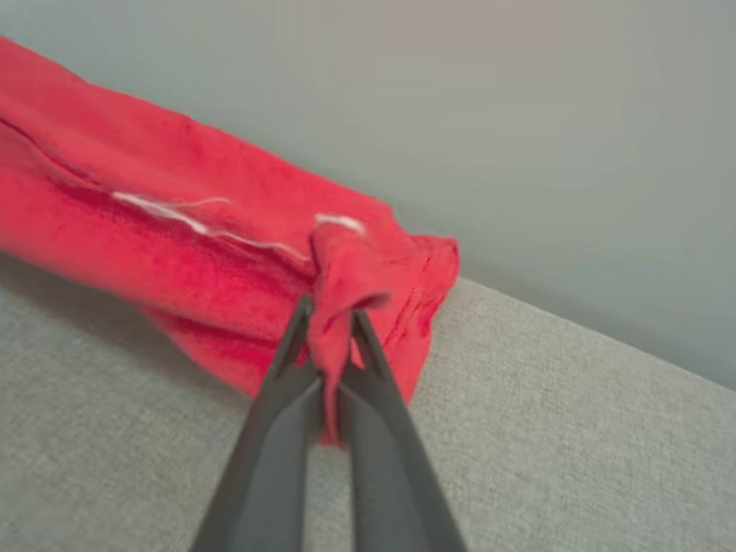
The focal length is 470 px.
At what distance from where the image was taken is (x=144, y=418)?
18.1 centimetres

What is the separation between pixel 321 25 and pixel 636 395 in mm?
349

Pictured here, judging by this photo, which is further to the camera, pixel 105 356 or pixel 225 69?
pixel 225 69

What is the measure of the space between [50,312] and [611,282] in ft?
1.466

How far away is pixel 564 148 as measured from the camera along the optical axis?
38.9 centimetres

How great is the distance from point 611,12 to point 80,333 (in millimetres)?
360

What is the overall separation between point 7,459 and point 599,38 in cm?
40.0

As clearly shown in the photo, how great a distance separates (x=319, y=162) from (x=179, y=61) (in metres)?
0.186

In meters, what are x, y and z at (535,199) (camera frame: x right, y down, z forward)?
(0.145, -0.067, 0.430)

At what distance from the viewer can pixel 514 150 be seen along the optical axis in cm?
40.5

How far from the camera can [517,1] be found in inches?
12.80

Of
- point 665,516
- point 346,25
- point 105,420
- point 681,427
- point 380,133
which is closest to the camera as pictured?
point 105,420

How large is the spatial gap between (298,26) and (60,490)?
38.4 centimetres

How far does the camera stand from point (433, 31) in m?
0.360

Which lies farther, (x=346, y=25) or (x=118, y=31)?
(x=118, y=31)

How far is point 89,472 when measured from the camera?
0.164 m

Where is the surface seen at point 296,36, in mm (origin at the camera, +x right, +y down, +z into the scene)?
(-63, -211, 406)

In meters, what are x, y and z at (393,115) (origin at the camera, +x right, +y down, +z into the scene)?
(0.022, -0.144, 0.426)

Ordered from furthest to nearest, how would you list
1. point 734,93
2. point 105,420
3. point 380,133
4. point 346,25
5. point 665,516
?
point 380,133
point 346,25
point 734,93
point 665,516
point 105,420

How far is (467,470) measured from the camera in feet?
0.656

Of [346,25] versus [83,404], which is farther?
[346,25]

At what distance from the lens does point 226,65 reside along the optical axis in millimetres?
459

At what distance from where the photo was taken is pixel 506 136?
0.400 meters
